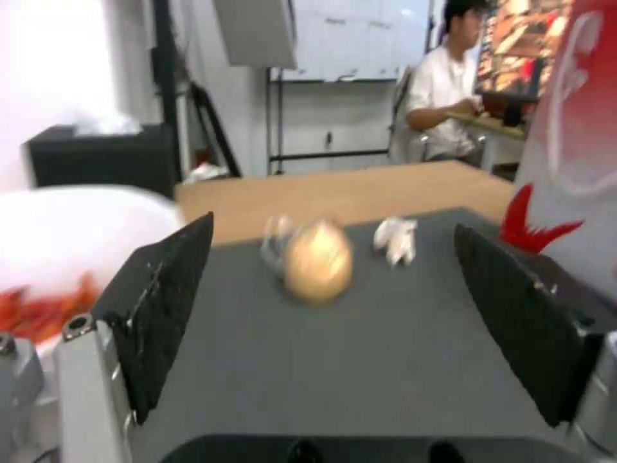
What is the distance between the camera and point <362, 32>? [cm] 286.1 centimetres
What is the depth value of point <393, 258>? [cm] 41.7 centimetres
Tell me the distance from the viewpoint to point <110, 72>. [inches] 22.4 inches
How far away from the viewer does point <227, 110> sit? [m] 2.819 metres
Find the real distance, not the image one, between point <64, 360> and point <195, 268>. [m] 0.048 metres
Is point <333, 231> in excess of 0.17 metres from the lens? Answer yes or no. Yes
